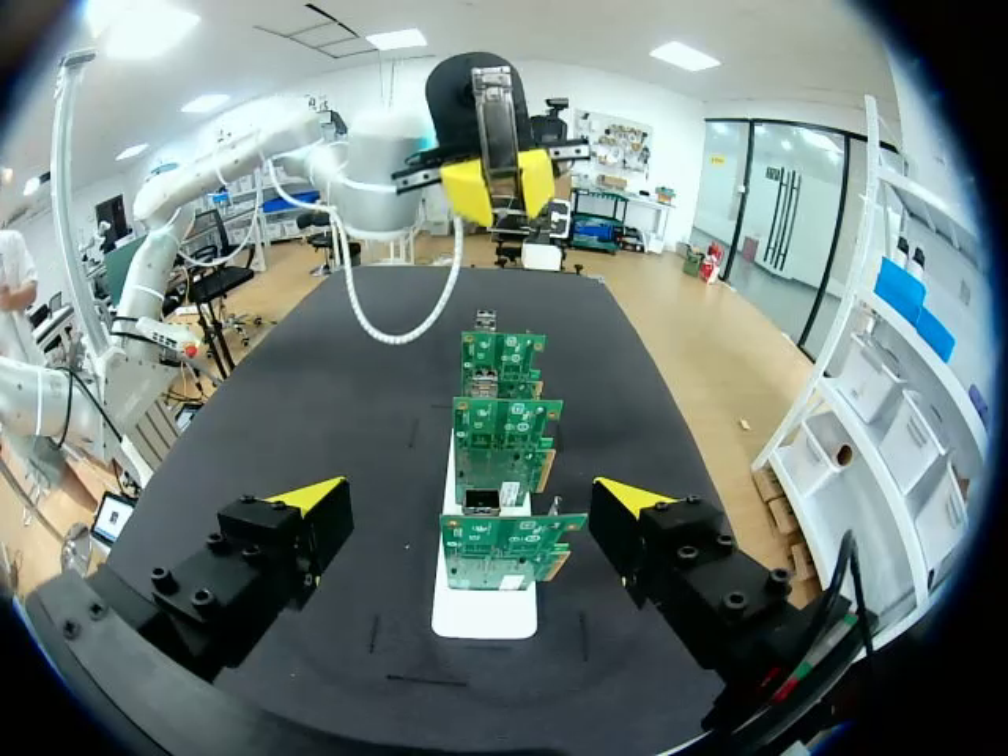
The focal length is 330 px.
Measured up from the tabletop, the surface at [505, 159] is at 27.4 centimetres.
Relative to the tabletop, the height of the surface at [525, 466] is 8.3 centimetres.
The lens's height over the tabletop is 27.4 centimetres.
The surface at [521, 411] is 13.8 centimetres above the tabletop.
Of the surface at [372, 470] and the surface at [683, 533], the surface at [683, 533] is higher.
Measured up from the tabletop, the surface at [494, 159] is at 27.4 centimetres.
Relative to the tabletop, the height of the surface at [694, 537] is 20.5 centimetres.
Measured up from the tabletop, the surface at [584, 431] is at 0.0 centimetres.
